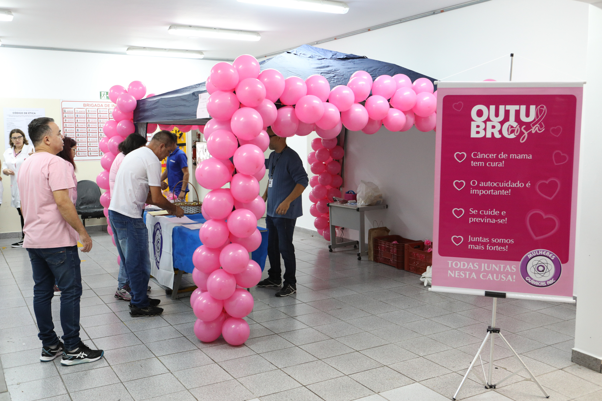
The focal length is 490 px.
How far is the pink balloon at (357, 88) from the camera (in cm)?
422.7
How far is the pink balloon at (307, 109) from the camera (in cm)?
378.9
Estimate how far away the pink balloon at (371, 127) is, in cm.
439.8
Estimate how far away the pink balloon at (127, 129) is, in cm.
573.8
